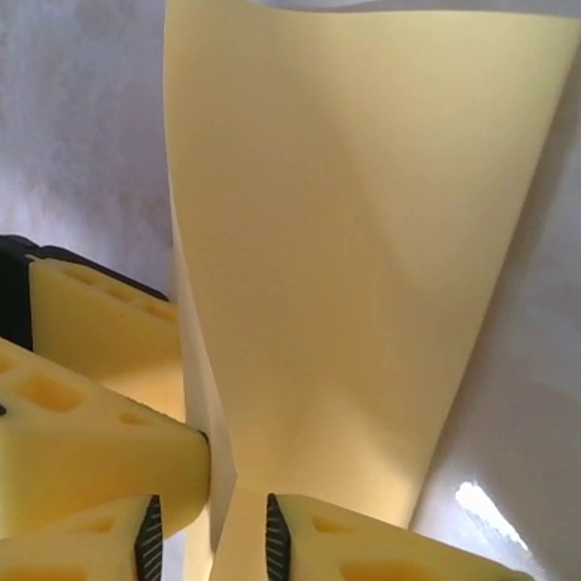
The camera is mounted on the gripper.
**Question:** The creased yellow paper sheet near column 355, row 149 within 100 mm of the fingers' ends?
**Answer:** Yes

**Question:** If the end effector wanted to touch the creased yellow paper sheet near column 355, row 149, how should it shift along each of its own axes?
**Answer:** Right 27 mm / up 49 mm / forward 46 mm

